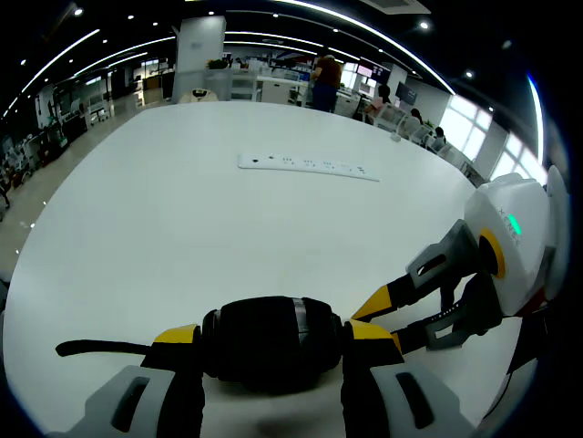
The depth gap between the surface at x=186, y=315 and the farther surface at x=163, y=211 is 7.3 cm.
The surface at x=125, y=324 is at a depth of 12.1 cm.
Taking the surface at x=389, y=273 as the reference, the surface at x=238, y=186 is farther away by 6.1 cm.
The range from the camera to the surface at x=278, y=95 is 234.5 cm.
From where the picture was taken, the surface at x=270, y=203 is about 25.7 cm away.
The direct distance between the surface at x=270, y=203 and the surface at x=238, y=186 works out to 5.6 cm.
